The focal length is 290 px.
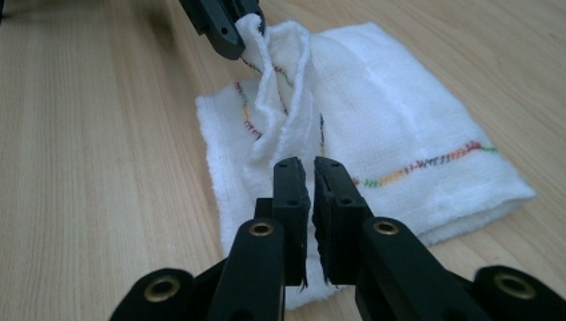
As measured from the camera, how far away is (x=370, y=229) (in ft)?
0.228

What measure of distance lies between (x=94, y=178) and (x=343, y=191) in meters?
0.154

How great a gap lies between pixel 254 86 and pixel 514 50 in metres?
0.210

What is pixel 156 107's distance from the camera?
197 millimetres

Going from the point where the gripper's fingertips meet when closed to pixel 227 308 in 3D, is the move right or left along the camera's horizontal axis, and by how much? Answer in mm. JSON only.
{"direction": "left", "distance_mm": 18}

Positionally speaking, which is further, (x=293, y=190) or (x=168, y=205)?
(x=168, y=205)

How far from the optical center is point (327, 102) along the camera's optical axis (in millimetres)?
158

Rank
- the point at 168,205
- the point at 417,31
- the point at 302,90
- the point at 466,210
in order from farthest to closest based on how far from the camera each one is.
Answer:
the point at 417,31, the point at 168,205, the point at 466,210, the point at 302,90

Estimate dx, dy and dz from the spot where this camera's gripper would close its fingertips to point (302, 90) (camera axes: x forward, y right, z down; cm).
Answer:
(-0.5, -0.1, -3.2)

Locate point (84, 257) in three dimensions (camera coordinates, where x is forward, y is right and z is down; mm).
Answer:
(144, -99, 48)

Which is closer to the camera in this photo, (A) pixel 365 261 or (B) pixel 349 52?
(A) pixel 365 261

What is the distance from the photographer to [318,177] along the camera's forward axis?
9.0 cm

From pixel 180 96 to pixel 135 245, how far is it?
10.4 cm

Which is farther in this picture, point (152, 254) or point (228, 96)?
point (228, 96)

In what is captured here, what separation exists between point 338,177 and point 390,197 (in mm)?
63

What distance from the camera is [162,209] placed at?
0.516 ft

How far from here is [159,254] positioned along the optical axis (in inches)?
5.67

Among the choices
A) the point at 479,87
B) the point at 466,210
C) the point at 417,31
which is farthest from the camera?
the point at 417,31

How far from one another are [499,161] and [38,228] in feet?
0.785

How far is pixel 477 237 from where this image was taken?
148 millimetres

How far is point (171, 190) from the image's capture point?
0.163m

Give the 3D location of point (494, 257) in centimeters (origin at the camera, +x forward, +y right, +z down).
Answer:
(14.2, 10.5, 4.8)

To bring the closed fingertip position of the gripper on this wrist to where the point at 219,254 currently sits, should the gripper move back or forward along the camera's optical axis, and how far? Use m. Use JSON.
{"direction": "forward", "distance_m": 0.030}

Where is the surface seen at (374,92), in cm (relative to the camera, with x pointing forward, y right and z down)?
(16.0, 5.1, -3.7)

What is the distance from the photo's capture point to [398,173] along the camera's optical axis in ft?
0.463

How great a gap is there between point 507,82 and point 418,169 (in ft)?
0.436

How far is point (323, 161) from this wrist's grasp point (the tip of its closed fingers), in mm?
16
